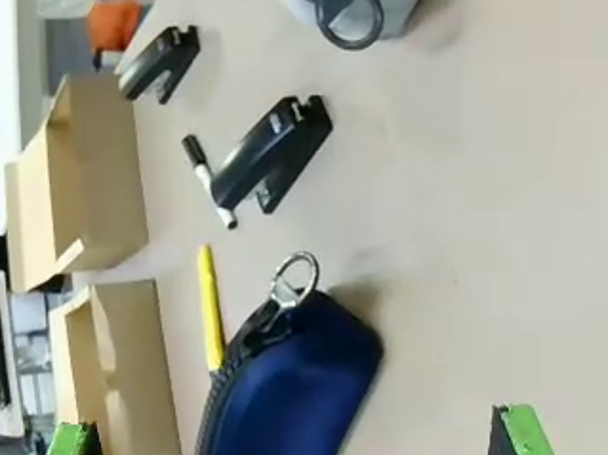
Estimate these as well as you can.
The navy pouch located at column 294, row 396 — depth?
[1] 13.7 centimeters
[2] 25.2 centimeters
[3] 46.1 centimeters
[3] 46.1 centimeters

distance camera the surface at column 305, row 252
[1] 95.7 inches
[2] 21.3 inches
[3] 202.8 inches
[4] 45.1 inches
[2] 21.3 inches

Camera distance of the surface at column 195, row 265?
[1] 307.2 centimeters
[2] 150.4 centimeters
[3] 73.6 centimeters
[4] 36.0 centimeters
[3] 73.6 centimeters

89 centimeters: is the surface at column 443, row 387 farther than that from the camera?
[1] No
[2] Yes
[1] No

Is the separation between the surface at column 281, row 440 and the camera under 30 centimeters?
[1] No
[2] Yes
[1] No

